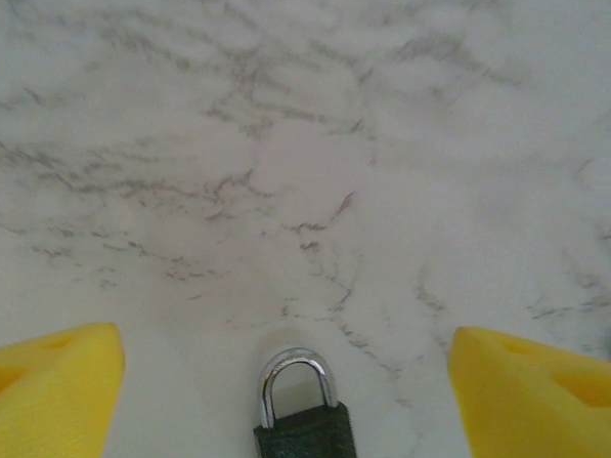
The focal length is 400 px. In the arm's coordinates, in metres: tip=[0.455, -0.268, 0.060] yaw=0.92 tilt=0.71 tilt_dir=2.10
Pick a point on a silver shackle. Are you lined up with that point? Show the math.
Silver shackle: pixel (296, 356)
Going straight down, the gripper lands at: (246, 324)
Gap right in the image ~ 0.017 m
Gap up in the image ~ -0.011 m
Image right, in the arm's axes = (cos(yaw), sin(yaw)) = (cos(0.92), sin(0.92)) = (0.606, 0.796)
Image up, in the arm's axes = (-sin(yaw), cos(yaw)) = (-0.796, 0.606)
Move = gap right * image right + gap up * image up = 0.017 * (0.606, 0.796) + (-0.011) * (-0.796, 0.606) = (0.019, 0.007) m
Goal = tip + move = (0.455, -0.268) + (0.019, 0.007) = (0.474, -0.261) m
Distance to move = sqrt(0.019**2 + 0.007**2) = 0.02025 m
Lined up (within 0.02 m)? 0.02025 >= 0.02, so no
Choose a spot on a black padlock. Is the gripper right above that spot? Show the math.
Black padlock: pixel (309, 439)
Going straight down, the gripper lands at: (246, 324)
Gap right in the image ~ 0.018 m
Gap up in the image ~ -0.035 m
Image right, in the arm's axes = (cos(yaw), sin(yaw)) = (cos(0.92), sin(0.92)) = (0.606, 0.796)
Image up, in the arm's axes = (-sin(yaw), cos(yaw)) = (-0.796, 0.606)
Move = gap right * image right + gap up * image up = 0.018 * (0.606, 0.796) + (-0.035) * (-0.796, 0.606) = (0.039, -0.007) m
Goal = tip + move = (0.455, -0.268) + (0.039, -0.007) = (0.494, -0.275) m
Distance to move = sqrt(0.039**2 + (-0.007)**2) = 0.040 m
Lined up (within 0.02 m)? 0.040 >= 0.02, so no
